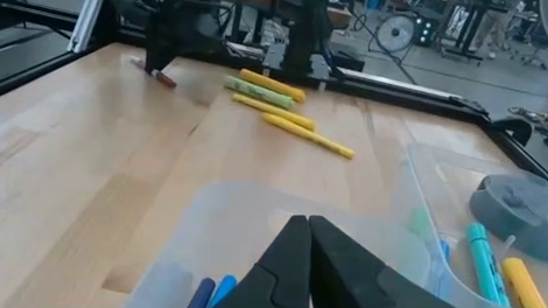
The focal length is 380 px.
**What depth would a depth sensor at the camera report for point (89, 285) (cm)? Format: JSON**
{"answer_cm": 24.9}

**Give the depth of point (278, 57) relative to the camera. I need it in cm. Format: JSON**
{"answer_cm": 69.6}

**I need to know: is point (355, 296) over 10 centimetres from the camera? Format: JSON**
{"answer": false}

**Point (297, 292) to point (91, 216), how far (cm)? Format: JSON**
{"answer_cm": 28.9}

